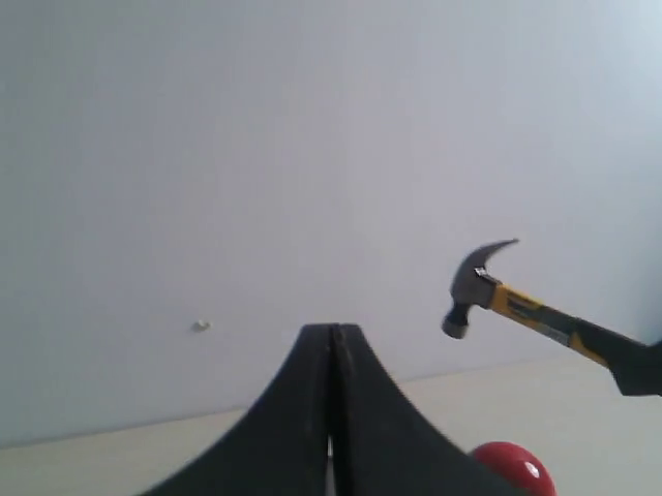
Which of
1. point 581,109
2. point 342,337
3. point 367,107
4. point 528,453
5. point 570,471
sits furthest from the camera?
point 581,109

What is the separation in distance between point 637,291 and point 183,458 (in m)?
0.868

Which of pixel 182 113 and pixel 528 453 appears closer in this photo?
pixel 528 453

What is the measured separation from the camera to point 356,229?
72.5 cm

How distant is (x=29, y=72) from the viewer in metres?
0.535

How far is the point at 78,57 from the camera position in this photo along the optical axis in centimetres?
55.0

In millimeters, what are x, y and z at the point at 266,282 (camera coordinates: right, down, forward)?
(-85, 78, 687)

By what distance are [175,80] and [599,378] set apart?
78.7 cm

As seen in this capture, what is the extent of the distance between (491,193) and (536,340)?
0.299 m

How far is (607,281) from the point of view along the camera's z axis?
3.122 ft

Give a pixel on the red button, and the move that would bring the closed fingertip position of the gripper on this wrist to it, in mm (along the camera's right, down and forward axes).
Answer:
[512, 467], offset (172, 198, 367)

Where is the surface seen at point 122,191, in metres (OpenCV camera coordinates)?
(-0.240, -0.039, 0.594)

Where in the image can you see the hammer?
(486, 295)

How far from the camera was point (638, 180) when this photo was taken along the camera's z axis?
93.2 centimetres

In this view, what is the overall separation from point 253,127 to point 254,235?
138 mm

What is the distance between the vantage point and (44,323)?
1.933 ft

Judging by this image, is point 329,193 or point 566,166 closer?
point 329,193

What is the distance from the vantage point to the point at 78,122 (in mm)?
562

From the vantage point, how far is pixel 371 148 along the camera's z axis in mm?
709
